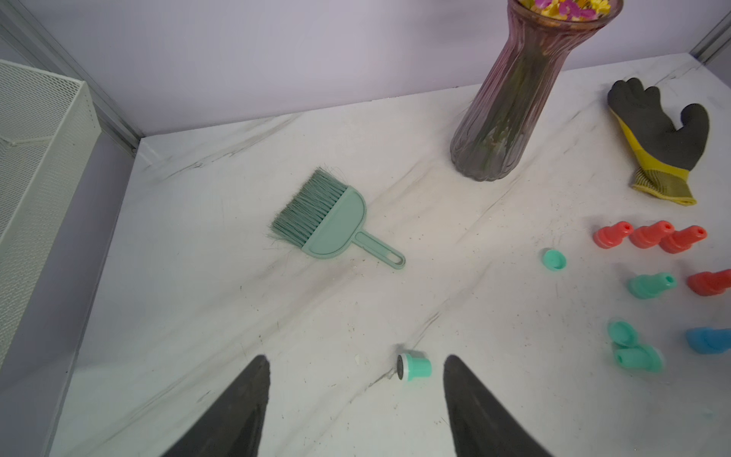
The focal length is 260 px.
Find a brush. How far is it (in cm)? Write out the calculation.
Pixel: (318, 222)
Endpoints: (292, 199), (403, 267)
Size in the image = √((403 - 292)² + (267 - 199)²) = 130 px
Actual size ≈ 19.1 cm
Distance from the camera = focal length · actual size / size in the image = 260 · 19.1 / 130 = 38.2 cm
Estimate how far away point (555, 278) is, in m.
0.338
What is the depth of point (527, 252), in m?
0.355
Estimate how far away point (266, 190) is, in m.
0.419
